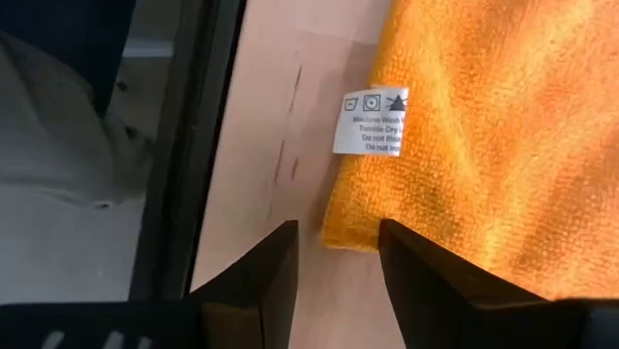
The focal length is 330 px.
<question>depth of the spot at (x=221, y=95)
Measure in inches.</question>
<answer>~4.2 in.</answer>
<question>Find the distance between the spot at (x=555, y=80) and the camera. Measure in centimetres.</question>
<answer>~9.9 cm.</answer>
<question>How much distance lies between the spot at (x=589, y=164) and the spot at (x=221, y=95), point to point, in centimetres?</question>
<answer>~11.7 cm.</answer>
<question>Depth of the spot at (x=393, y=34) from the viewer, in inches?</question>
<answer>~3.9 in.</answer>
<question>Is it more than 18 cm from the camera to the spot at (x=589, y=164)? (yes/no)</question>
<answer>No.</answer>
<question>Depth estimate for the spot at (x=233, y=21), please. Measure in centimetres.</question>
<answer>~10.6 cm.</answer>
